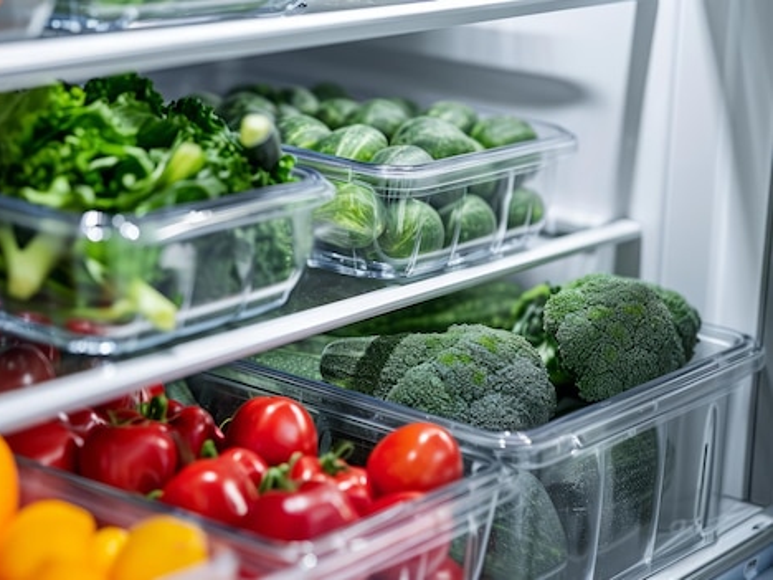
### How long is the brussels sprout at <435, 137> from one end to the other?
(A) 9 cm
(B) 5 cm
(B) 5 cm

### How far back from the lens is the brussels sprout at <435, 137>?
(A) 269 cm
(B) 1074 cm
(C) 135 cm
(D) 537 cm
(C) 135 cm

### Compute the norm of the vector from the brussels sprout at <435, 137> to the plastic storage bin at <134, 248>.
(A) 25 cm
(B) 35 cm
(B) 35 cm

